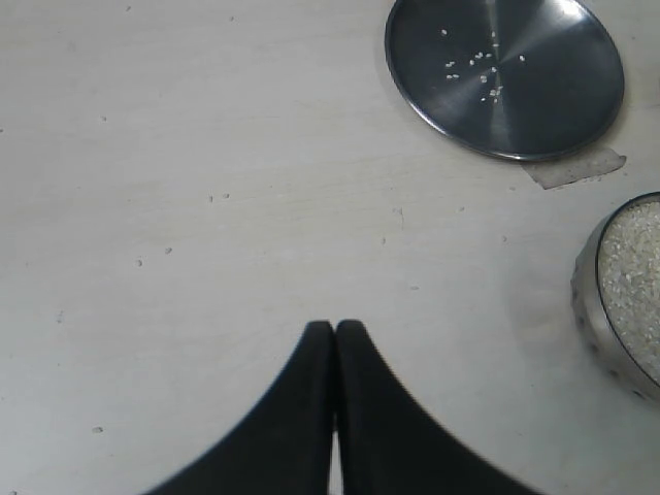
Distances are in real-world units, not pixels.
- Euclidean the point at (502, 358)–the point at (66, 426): 27.0 centimeters
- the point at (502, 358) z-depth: 34.1 centimeters
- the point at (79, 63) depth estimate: 38.1 centimeters
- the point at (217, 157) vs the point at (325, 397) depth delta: 28.4 centimeters
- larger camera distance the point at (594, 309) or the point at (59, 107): The point at (59, 107)
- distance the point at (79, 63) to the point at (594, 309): 38.7 centimeters
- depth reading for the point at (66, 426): 28.7 centimeters
